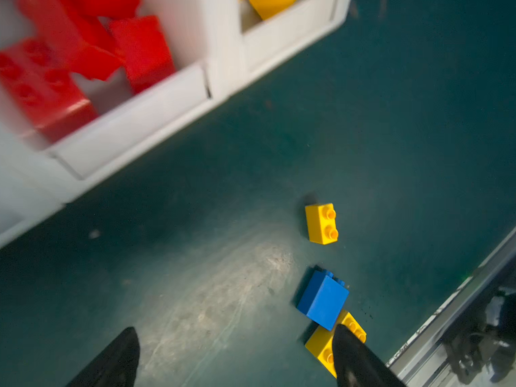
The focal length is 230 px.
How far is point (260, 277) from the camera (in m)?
0.196
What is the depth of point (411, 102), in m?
0.251
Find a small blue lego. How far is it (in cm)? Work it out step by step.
Position in the image: (325, 295)
Endpoints: (313, 320), (333, 279)
Span in pixels = √((333 - 313)² + (320 - 279)²) = 46 px
Physical span ≈ 3.8 cm
Distance = focal length × physical span / span in pixels = 230 × 3.8 / 46 = 19.0 cm
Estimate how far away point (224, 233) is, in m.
0.185
